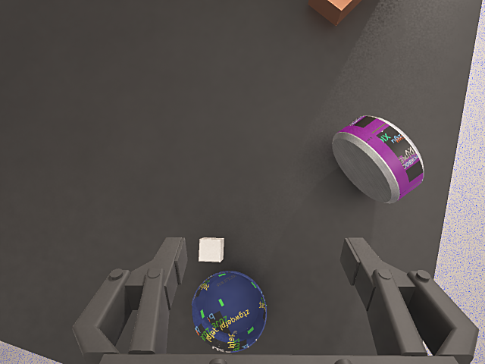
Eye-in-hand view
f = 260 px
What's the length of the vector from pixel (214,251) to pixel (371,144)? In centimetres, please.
about 18.3 cm
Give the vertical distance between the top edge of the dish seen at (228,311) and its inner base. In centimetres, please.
about 2.2 cm
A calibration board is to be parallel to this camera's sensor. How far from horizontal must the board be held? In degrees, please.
about 9 degrees
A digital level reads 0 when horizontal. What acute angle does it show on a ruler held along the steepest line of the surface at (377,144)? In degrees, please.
about 15 degrees
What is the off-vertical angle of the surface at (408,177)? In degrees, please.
about 52 degrees
